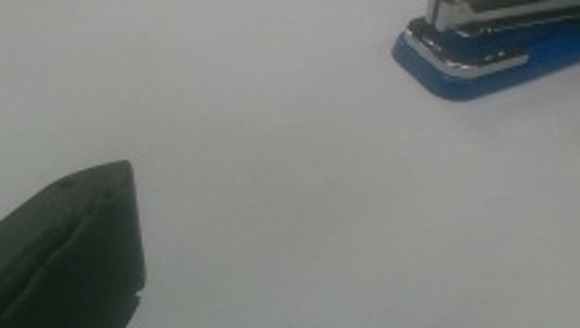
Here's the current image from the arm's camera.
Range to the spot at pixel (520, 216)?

about 21.3cm

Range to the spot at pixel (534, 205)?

about 21.7cm

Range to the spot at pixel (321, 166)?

about 23.5cm

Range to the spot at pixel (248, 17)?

about 32.8cm

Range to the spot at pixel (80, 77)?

about 28.2cm

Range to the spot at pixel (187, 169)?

about 23.4cm

